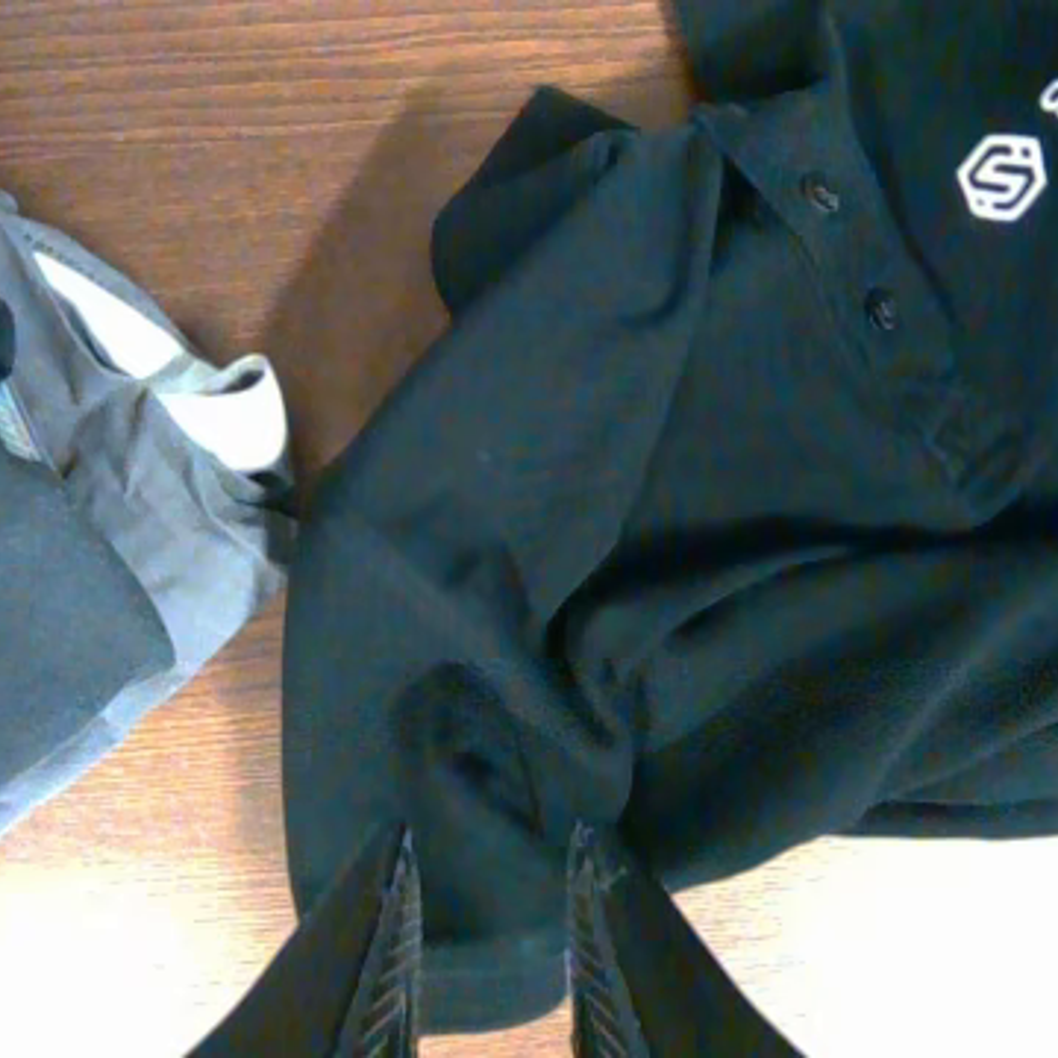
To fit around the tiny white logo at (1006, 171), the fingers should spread 1 in.
